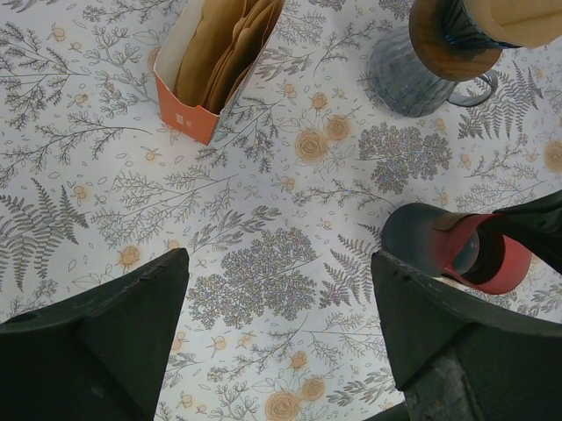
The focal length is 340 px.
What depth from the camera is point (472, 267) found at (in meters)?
0.339

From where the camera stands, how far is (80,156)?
0.347 meters

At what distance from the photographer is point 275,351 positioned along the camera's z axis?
1.273ft

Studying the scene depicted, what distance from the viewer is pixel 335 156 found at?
0.409m

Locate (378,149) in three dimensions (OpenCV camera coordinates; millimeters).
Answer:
(119, -79, 422)

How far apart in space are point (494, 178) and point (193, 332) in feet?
1.418

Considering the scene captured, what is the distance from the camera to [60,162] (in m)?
0.343

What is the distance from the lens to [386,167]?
16.68 inches

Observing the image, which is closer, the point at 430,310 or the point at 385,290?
the point at 430,310

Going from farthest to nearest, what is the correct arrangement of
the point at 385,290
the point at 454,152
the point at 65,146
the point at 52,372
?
the point at 454,152
the point at 65,146
the point at 385,290
the point at 52,372

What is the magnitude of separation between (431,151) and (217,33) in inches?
11.60

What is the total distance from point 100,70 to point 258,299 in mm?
296

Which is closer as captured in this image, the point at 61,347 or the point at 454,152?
the point at 61,347

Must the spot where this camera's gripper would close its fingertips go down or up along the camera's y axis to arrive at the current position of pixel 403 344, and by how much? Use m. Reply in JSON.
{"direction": "down", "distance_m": 0.023}

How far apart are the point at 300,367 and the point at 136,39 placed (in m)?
0.405

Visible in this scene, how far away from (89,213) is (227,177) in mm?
147

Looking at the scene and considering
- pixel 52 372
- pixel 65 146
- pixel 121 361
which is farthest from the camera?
pixel 65 146

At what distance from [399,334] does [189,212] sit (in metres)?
0.295

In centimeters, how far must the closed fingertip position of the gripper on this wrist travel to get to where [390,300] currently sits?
5.0

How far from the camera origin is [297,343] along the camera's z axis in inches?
15.50

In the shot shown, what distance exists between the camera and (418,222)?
375 millimetres

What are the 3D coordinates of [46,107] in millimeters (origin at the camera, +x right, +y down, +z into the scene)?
(-237, -107, 341)

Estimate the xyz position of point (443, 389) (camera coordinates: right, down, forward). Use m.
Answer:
(0.039, 0.043, 0.082)

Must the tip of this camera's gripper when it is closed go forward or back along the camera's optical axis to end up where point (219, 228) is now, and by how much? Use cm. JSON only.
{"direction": "forward", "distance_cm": 22.8}

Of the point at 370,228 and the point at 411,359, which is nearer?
the point at 411,359

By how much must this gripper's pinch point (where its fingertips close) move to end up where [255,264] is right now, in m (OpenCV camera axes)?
(-0.028, 0.038, 0.236)

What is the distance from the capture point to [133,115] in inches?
14.14
